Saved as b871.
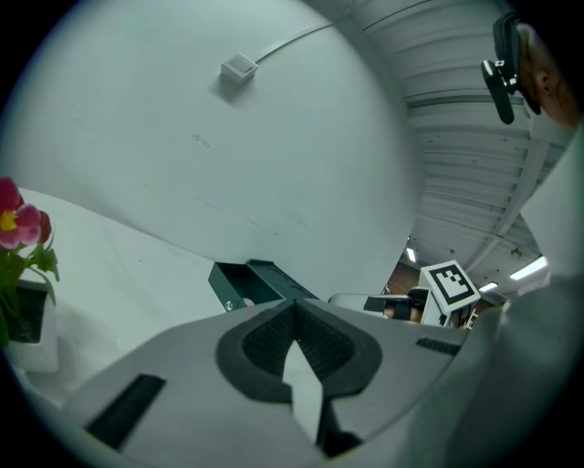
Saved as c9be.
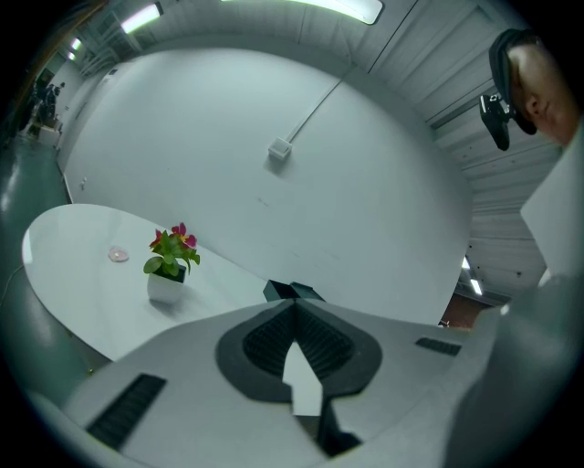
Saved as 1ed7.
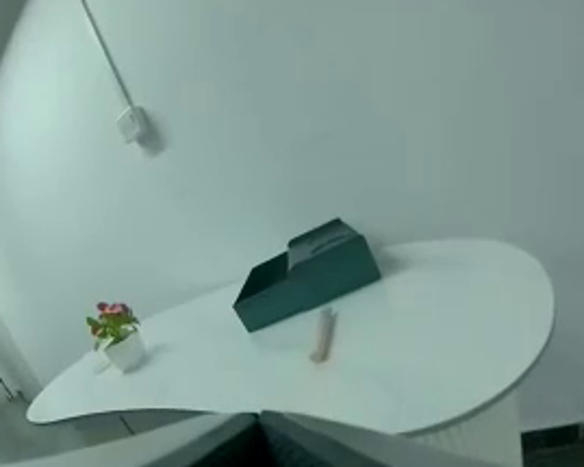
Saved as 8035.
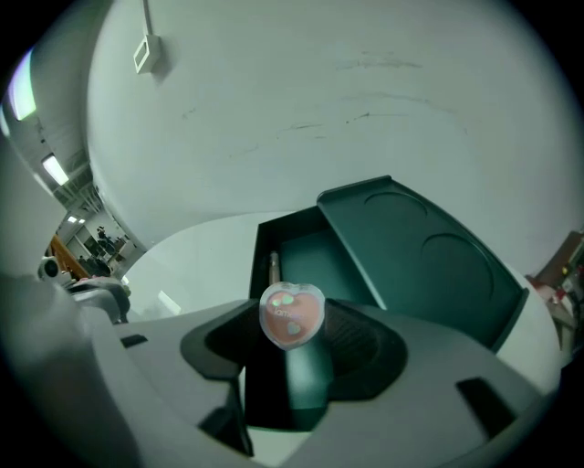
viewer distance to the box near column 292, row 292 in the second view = 551 mm
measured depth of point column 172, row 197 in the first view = 317 mm
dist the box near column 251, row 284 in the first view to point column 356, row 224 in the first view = 637 mm
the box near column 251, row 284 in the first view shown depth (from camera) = 400 mm
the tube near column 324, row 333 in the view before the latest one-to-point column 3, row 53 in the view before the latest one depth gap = 701 mm
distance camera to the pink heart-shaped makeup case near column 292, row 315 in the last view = 92 mm
